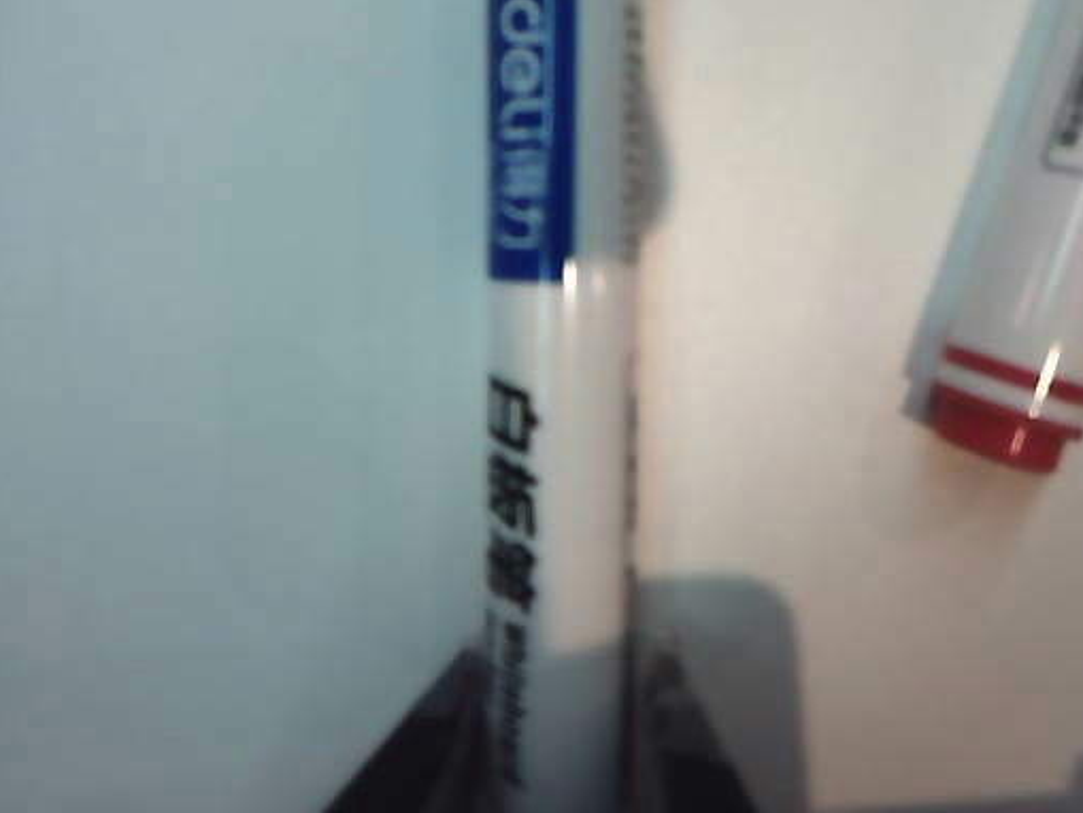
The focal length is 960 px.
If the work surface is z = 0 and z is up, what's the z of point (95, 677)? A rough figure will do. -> about 0 cm
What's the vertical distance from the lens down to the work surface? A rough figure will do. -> about 10 cm
